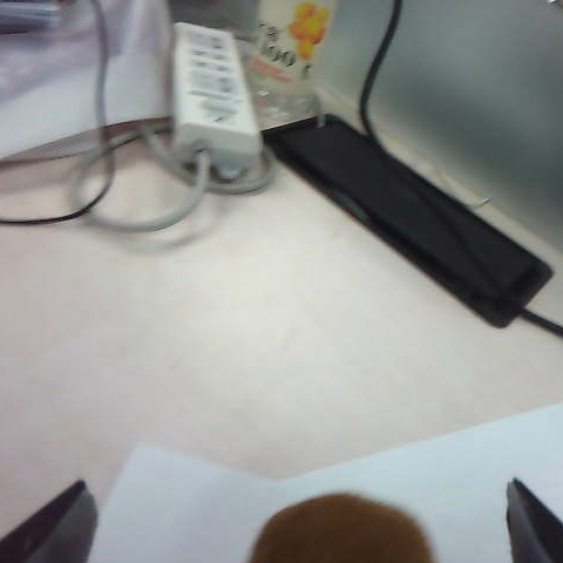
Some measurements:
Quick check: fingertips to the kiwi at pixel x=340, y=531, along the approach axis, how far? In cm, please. About 2.8 cm along the axis.
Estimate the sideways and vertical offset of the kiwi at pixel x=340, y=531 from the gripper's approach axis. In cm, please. Move 0.6 cm right and 5.5 cm down.
